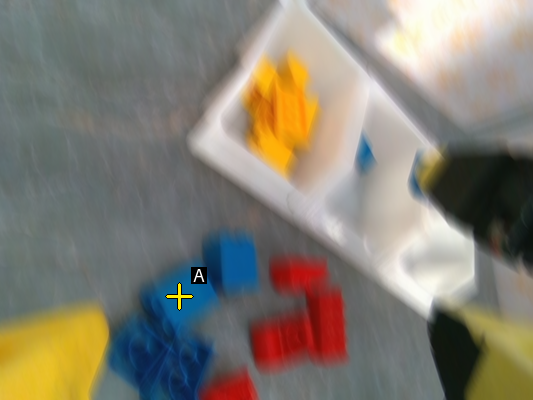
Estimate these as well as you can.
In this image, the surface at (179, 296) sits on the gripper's left.
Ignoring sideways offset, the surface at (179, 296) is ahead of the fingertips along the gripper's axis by 0.103 meters.
